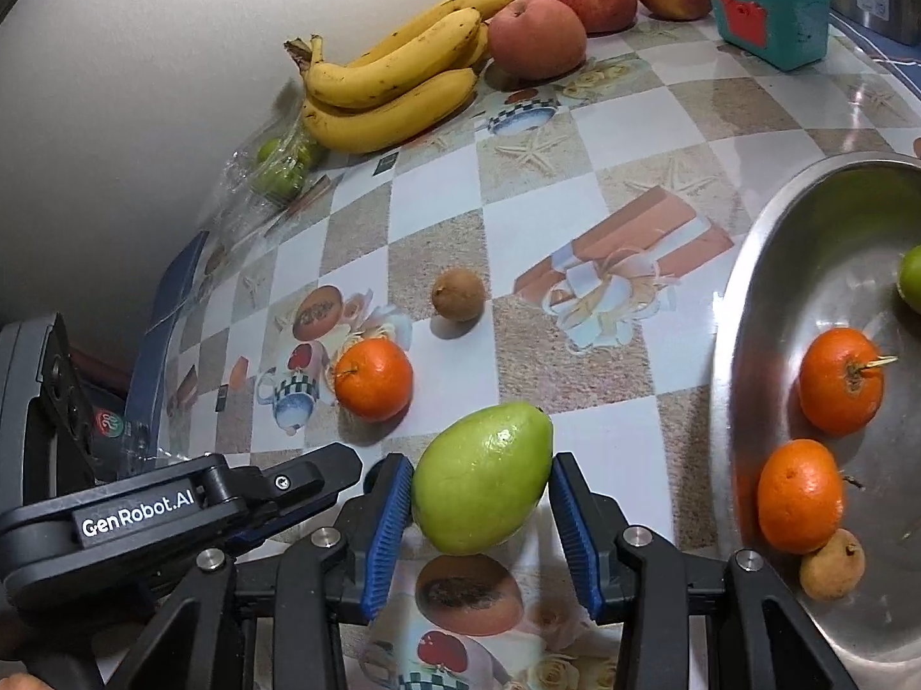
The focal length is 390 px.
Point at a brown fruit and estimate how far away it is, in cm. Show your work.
Location: (458, 291)
Edge pixels: (431, 294), (485, 294)
Size in pixels = 485 - 431 = 54 px
True size ≈ 2.5 cm
Depth = focal length × true size / size in pixels = 390 × 2.5 / 54 = 18.1 cm
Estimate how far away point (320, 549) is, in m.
0.070
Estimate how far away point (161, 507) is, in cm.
6.5
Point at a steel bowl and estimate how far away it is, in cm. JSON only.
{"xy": [788, 279], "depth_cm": 11.1}
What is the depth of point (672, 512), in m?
0.124
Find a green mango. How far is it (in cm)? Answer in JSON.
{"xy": [483, 475], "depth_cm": 10.5}
